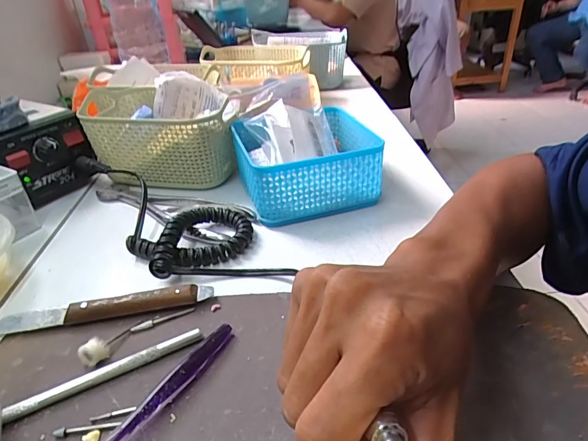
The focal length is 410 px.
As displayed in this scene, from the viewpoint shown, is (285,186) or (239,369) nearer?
(239,369)

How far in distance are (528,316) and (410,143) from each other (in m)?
0.315

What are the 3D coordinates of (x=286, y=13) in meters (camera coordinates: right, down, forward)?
(-0.025, -0.750, 1.504)

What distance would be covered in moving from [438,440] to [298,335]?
66 millimetres

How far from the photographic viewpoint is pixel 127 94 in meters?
0.521

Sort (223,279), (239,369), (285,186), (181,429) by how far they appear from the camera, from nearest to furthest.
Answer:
(181,429), (239,369), (223,279), (285,186)

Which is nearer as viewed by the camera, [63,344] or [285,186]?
[63,344]

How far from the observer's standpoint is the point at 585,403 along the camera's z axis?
223 mm

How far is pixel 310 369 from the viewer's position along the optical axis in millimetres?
159

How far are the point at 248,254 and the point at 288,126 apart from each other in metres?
0.136

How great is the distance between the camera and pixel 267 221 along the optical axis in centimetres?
38.9

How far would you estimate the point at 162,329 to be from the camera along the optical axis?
0.948 ft

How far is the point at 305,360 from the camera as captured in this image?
162mm

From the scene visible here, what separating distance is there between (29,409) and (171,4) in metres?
0.799

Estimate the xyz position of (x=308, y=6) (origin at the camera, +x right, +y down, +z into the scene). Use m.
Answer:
(0.053, -0.792, 1.533)

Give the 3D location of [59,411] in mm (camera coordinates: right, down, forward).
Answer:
(-134, 110, 242)

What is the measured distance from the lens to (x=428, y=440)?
147 millimetres

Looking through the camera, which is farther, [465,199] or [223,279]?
[223,279]

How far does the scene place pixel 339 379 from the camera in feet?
0.475

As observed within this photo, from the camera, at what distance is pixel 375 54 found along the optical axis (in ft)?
5.577

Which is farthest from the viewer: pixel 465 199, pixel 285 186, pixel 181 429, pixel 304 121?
pixel 304 121

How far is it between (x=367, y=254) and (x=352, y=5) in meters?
1.333

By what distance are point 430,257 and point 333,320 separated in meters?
0.092
